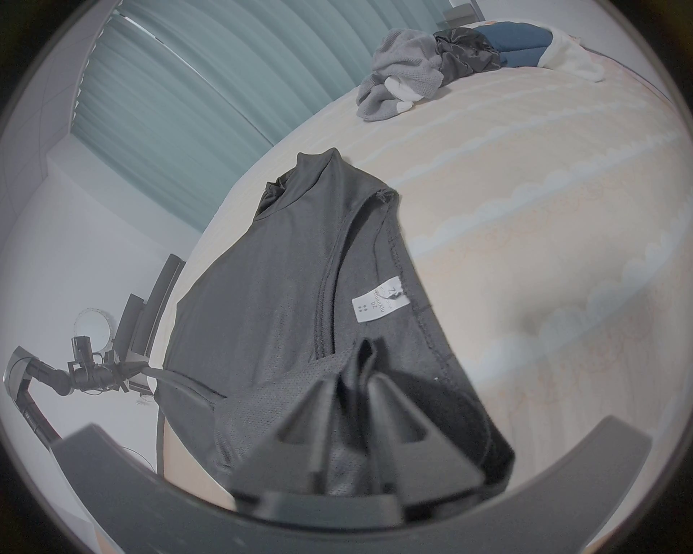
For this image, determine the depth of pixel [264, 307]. around 17.5 centimeters
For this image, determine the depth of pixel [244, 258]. around 26.3 centimeters
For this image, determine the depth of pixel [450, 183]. around 12.0 centimeters
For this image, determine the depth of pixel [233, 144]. around 130.7 centimeters
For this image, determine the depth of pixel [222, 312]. around 22.6 centimeters
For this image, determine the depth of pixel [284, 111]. around 110.9 centimeters
